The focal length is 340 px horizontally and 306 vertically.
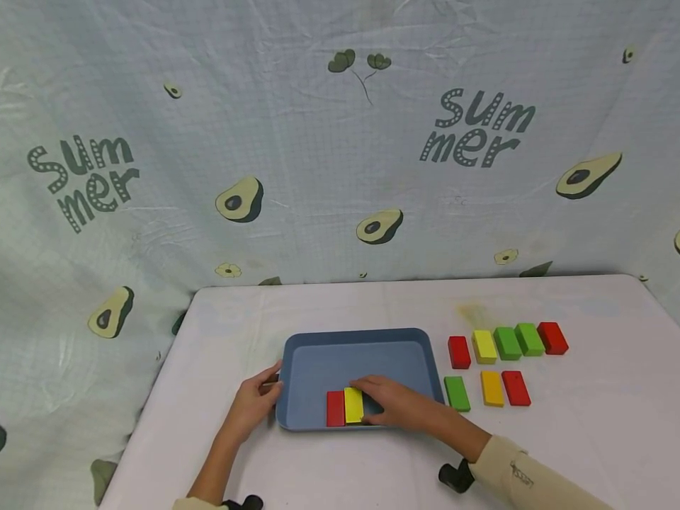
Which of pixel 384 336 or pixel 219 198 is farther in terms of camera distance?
pixel 384 336

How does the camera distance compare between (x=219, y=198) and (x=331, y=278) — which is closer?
(x=219, y=198)

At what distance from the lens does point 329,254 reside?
2.394 ft

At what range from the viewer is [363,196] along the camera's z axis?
63.0cm

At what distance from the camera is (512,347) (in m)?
0.62

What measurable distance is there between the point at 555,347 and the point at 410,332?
0.26 m

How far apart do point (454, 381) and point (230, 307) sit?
47.8 cm

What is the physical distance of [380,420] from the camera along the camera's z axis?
50.8 centimetres

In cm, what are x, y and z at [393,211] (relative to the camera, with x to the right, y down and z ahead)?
(10.2, -9.3, 65.3)

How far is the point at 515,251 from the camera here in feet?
2.41

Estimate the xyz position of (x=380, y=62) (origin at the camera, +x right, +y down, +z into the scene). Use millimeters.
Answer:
(55, -292, 466)

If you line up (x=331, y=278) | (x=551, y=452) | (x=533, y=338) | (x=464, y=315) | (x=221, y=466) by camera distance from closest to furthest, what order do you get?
(x=221, y=466), (x=551, y=452), (x=533, y=338), (x=464, y=315), (x=331, y=278)

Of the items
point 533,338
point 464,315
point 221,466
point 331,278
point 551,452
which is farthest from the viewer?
point 331,278

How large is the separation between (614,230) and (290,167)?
0.64m

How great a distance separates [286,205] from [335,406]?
1.297 ft

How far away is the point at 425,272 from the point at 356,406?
361mm

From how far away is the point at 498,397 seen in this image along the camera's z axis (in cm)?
56.6

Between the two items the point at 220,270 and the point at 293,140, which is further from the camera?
the point at 220,270

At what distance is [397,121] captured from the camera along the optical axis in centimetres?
52.6

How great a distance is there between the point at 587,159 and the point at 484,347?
40.0cm

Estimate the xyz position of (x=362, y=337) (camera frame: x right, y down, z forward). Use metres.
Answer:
(0.045, 0.181, 0.674)

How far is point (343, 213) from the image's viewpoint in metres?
0.66

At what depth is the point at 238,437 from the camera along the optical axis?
471 millimetres
